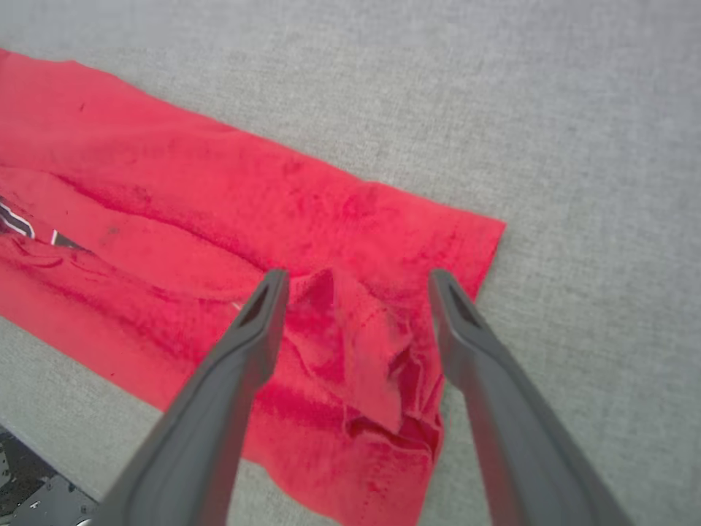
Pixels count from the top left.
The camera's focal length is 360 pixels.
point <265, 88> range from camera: 7.6 inches
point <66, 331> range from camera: 6.8 inches
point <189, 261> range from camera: 6.5 inches
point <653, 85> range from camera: 6.0 inches
